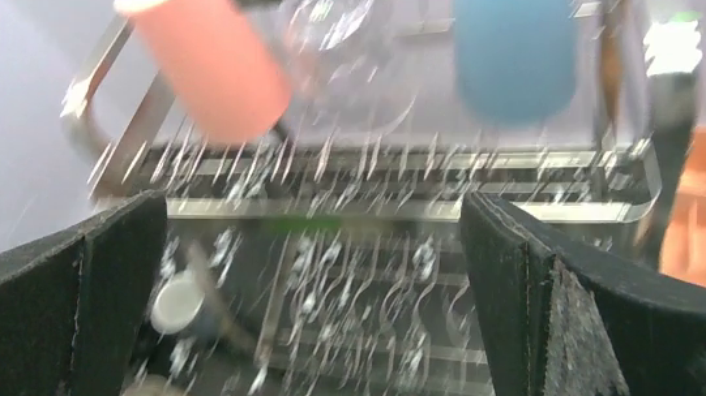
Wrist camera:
Q: State whether the light-blue tumbler appears left or right of the gripper.
1) left 2) right
A: 2) right
Q: What left-right shift would put the TCP in line with the dish rack at [362, 202]?
1) left: 21 mm 2) right: 21 mm
A: 2) right: 21 mm
